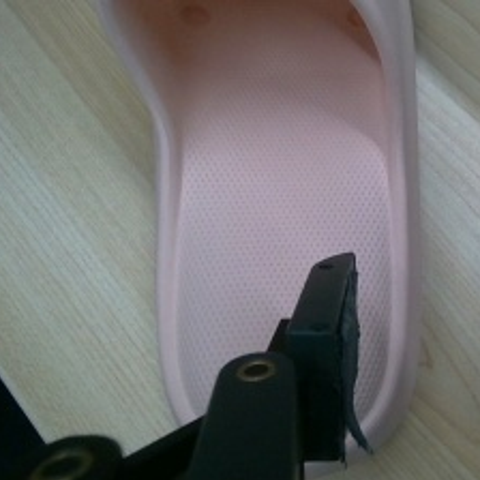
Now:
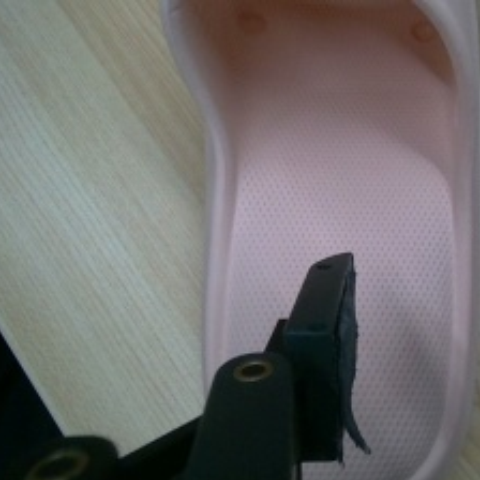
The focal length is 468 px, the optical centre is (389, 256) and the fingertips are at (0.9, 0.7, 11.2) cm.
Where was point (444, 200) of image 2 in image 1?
[381, 171]
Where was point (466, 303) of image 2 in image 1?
[403, 267]
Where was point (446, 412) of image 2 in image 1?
[389, 371]
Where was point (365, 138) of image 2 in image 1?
[305, 118]
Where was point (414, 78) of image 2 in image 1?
[349, 60]
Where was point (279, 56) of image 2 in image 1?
[221, 45]
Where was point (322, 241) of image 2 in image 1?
[268, 217]
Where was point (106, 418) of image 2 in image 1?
[68, 397]
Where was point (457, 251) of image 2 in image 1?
[394, 218]
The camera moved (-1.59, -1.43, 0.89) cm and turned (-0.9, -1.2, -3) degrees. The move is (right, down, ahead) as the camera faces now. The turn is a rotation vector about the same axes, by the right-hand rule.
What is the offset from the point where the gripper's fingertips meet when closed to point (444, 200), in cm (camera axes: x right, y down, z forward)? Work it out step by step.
Match in image 1: (381, 171)
Lens distortion: small
Corrected for the turn = (381, 171) rotated by (0.9, 1.2, 3) degrees = (395, 163)
Shift in x = 395 - 444 = -49 px
Pixels from centre = 395 - 389 = 6 px
Depth = (focal length · move right - pixels from centre · move ahead) / shift = (468 · (-1.59) - 6 · 0.89) / (-49) = (-744.12 - 5.34) / (-49) = -749.46 / (-49) = 15.3 cm
Right of the camera = (x - centre x) · depth / focal length = (444 - 389) · 15.3 / 468 = 1.8 cm
Down from the camera = (y - centre y) · depth / focal length = (200 - 256) · 15.3 / 468 = -1.8 cm
Offset = (right, down, depth) - fingertips = (1.8, -1.8, 15.3) - (0.9, 0.7, 11.2) = (0.9, -2.5, 4.1) cm
Between the fingers? no
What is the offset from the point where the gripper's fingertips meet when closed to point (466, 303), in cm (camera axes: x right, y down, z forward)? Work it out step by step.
Match in image 1: (403, 267)
Lens distortion: small
Corrected for the turn = (403, 267) rotated by (0.9, 1.2, 3) degrees = (412, 261)
Shift in x = 412 - 466 = -54 px
Pixels from centre = 412 - 389 = 23 px
Depth = (focal length · move right - pixels from centre · move ahead) / shift = (468 · (-1.59) - 23 · 0.89) / (-54) = (-744.12 - 20.47) / (-54) = -764.59 / (-54) = 14.2 cm
Right of the camera = (x - centre x) · depth / focal length = (466 - 389) · 14.2 / 468 = 2.3 cm
Down from the camera = (y - centre y) · depth / focal length = (303 - 256) · 14.2 / 468 = 1.4 cm
Offset = (right, down, depth) - fingertips = (2.3, 1.4, 14.2) - (0.9, 0.7, 11.2) = (1.4, 0.7, 3.0) cm
Between the fingers? no
